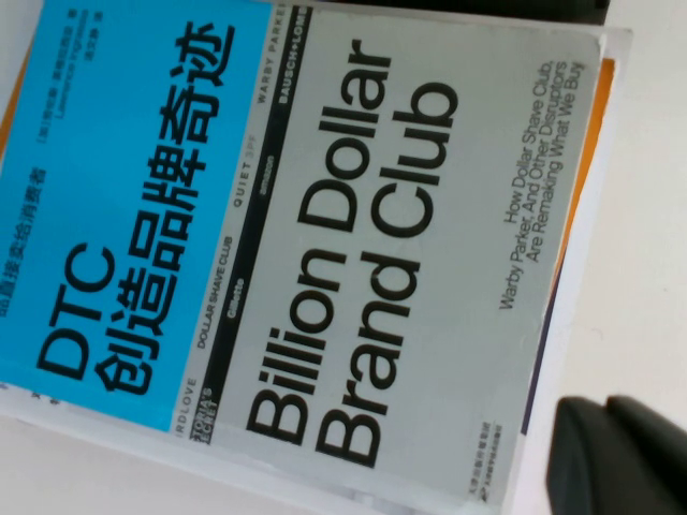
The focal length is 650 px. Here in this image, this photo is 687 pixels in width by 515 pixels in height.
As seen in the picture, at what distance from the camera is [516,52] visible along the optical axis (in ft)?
0.77

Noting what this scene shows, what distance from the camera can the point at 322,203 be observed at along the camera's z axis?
0.810 ft

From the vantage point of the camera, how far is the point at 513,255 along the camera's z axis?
226mm

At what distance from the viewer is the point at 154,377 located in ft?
0.84

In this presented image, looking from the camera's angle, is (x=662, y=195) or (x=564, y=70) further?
(x=662, y=195)

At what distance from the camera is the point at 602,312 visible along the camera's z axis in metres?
0.29

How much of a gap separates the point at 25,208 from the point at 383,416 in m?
0.18

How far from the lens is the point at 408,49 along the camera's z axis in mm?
245

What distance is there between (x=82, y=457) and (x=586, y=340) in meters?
0.25

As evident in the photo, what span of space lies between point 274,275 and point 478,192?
3.22 inches

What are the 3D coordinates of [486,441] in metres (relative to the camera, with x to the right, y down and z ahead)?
(0.049, 0.057, 0.221)

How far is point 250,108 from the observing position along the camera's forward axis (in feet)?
0.85

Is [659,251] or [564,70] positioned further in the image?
[659,251]

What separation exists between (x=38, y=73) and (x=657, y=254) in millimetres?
285

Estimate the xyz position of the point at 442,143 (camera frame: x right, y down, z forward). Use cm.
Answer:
(3.7, -4.7, 23.7)

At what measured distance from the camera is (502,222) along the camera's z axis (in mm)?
228

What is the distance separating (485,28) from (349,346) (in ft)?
0.41

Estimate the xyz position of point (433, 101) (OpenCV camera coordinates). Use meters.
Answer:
(0.034, -0.063, 0.240)

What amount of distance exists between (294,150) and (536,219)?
0.309ft

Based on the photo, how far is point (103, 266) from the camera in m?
0.27
